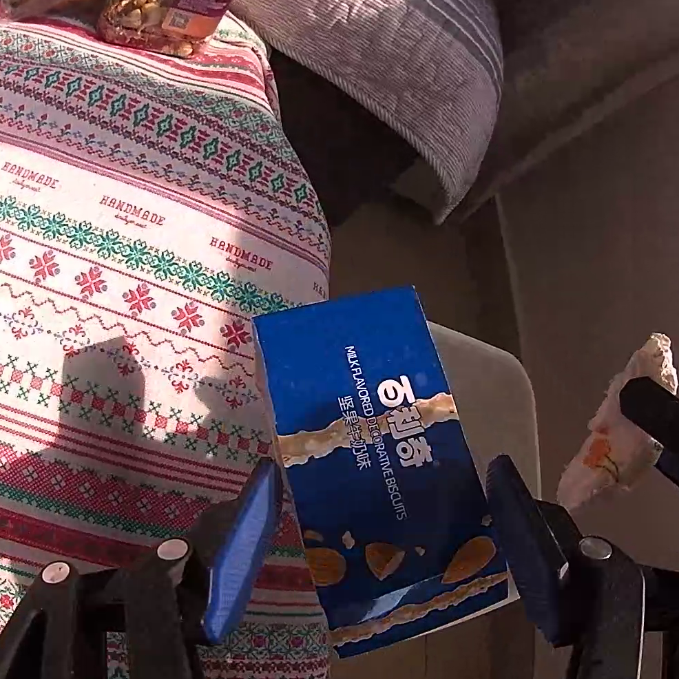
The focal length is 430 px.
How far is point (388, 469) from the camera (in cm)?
11.3
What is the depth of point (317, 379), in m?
0.120
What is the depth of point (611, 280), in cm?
61.6
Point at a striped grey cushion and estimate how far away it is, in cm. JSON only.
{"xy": [418, 25], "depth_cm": 28.9}
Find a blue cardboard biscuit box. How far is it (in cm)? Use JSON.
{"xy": [402, 554], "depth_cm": 10.5}
